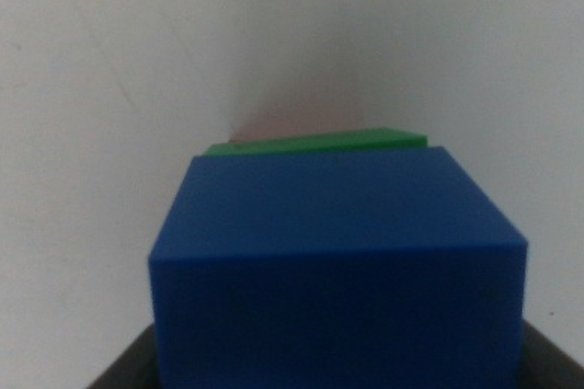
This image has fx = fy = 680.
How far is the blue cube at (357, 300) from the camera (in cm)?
10.5
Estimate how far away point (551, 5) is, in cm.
23.9
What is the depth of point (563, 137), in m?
0.25
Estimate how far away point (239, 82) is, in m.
0.23
